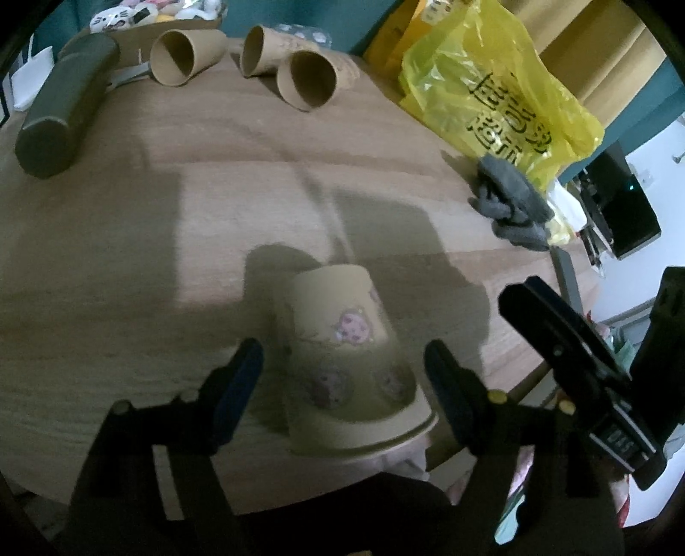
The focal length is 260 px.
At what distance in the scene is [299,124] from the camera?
0.224 meters

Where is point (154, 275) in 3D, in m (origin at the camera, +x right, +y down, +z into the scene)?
(-0.116, -0.002, 0.137)

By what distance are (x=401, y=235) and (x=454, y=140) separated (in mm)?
226

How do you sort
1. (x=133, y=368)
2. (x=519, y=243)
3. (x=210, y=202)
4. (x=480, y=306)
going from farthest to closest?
(x=519, y=243) > (x=480, y=306) > (x=210, y=202) > (x=133, y=368)

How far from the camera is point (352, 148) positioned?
233 millimetres

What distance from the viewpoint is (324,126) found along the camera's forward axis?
23.6cm

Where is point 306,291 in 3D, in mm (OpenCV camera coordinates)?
(-16, 6, 126)

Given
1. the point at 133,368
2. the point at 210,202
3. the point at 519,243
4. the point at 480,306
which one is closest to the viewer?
the point at 133,368

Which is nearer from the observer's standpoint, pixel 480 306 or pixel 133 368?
pixel 133 368

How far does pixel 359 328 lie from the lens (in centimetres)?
11.5

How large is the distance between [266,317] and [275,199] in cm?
8.5

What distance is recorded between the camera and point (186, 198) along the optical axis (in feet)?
0.523

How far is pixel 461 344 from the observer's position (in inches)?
7.31

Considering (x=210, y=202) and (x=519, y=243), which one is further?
(x=519, y=243)

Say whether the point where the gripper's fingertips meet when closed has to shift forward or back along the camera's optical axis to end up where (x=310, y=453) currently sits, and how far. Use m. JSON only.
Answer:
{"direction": "back", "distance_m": 0.035}

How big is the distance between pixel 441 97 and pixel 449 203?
178 mm

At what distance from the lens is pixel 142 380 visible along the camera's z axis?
112 mm

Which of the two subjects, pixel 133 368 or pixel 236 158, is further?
pixel 236 158

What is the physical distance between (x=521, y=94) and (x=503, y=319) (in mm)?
319

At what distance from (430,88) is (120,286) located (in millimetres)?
406

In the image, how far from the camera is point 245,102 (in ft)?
0.702

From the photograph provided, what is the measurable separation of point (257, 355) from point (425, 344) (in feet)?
0.395

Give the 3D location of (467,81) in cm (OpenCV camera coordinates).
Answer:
(17.9, -27.4, 25.8)

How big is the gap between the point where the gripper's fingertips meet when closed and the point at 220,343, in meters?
0.070

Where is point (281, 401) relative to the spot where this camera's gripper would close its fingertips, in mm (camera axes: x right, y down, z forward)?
(-34, 39, 12)

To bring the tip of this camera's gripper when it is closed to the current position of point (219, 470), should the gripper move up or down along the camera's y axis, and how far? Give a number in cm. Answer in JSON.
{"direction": "down", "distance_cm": 7.7}

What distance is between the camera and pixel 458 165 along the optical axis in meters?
0.300
